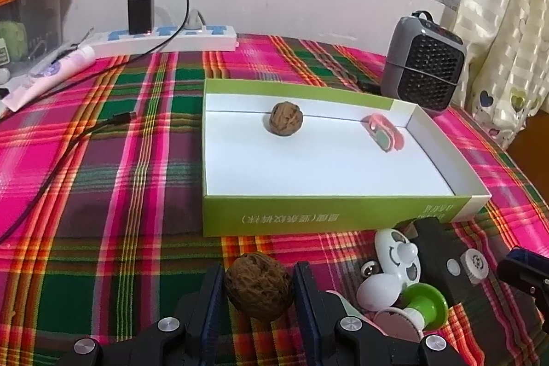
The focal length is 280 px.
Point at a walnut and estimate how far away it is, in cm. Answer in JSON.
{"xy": [259, 287], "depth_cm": 10.3}
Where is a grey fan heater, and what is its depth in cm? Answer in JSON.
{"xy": [425, 58], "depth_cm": 28.3}
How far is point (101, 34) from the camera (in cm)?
36.0
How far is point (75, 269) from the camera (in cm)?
13.9
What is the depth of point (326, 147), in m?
0.25
